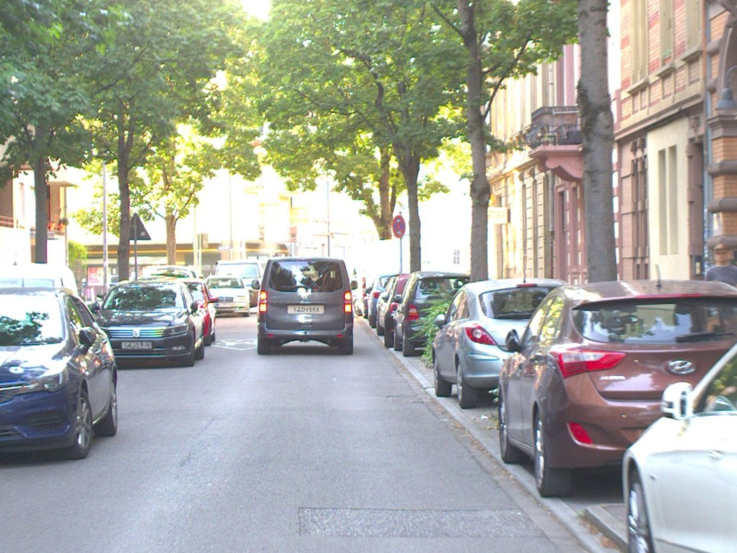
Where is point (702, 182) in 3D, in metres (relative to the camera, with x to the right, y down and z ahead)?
(5.76, -1.61, 35.21)

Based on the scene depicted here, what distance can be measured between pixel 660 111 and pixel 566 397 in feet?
87.7

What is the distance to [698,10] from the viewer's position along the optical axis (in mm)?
35204

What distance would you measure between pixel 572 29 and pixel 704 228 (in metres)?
4.63

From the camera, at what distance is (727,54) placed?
1279 inches

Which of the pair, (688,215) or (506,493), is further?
(688,215)

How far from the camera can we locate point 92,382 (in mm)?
16981

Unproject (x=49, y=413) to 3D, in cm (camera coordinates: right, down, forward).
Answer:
(-259, 111, 1648)

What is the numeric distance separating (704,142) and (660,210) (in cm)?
498

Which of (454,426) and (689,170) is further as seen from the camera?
(689,170)

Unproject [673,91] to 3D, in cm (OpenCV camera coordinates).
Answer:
(568, -343, 3817)

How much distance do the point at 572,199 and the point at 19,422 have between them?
38.0m

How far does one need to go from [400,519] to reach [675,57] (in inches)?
1032

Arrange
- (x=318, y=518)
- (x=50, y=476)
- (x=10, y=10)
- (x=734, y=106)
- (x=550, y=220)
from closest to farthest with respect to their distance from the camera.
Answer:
1. (x=318, y=518)
2. (x=50, y=476)
3. (x=10, y=10)
4. (x=734, y=106)
5. (x=550, y=220)

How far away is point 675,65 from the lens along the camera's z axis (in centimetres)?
3788

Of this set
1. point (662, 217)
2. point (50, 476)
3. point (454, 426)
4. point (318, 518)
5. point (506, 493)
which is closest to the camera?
point (318, 518)

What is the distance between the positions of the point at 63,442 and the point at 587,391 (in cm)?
512

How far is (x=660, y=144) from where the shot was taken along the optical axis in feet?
129

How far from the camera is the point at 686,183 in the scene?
36661 millimetres

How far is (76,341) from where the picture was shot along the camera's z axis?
57.5 feet

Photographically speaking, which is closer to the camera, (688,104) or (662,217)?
(688,104)

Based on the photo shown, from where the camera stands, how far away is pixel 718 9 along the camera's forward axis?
3456 cm

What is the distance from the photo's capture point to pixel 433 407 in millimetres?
23898
